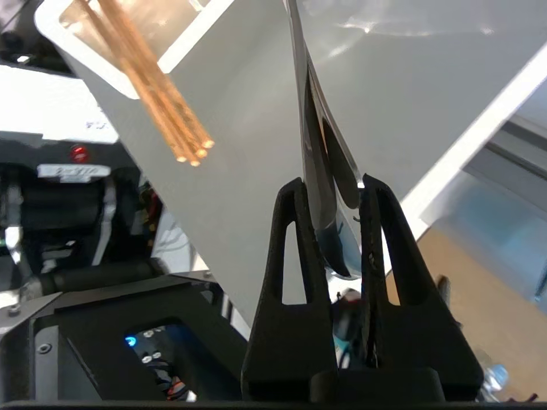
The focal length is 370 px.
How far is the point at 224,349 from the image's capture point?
1.317 ft

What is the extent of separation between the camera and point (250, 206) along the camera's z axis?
0.224m

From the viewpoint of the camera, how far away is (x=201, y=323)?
17.05 inches

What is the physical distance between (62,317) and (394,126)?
0.385m

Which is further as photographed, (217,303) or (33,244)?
(33,244)

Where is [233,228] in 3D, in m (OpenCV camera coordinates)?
(-0.024, 0.014, 0.226)

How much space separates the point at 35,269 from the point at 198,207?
1.998 ft

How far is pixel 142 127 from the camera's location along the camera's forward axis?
29.6cm

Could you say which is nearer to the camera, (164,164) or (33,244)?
(164,164)

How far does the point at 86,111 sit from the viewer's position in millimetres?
593

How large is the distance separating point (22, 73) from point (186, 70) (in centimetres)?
37.2

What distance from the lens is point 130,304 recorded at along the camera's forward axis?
437 millimetres

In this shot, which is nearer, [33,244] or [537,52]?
[537,52]

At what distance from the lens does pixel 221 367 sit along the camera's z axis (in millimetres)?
385

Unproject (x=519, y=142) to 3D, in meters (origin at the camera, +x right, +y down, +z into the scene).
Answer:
(0.360, -0.092, 0.513)

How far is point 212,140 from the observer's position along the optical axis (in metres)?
0.251

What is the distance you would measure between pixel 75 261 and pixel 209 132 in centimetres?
65.6

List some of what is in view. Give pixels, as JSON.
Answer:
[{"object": "slim silver metal utensil", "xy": [311, 126]}]
